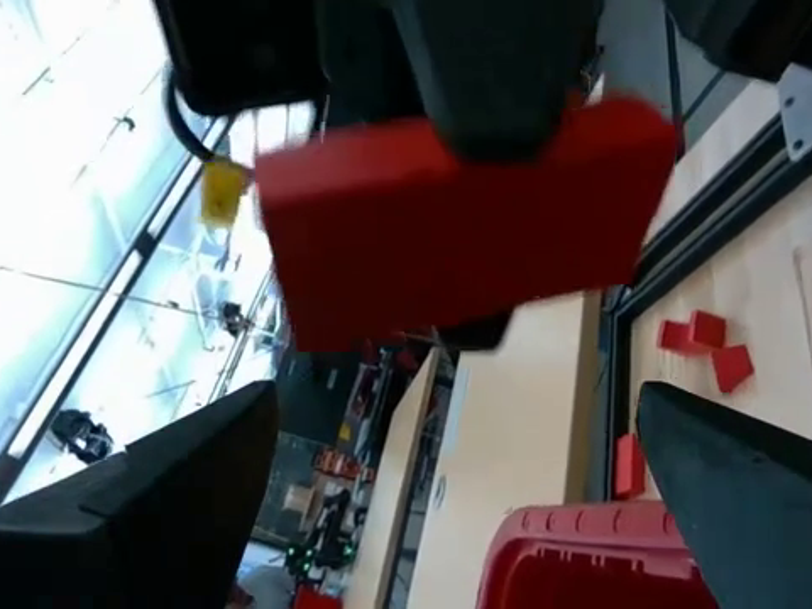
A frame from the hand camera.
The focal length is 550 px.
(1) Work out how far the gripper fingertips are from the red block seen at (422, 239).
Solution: 0.043 m.
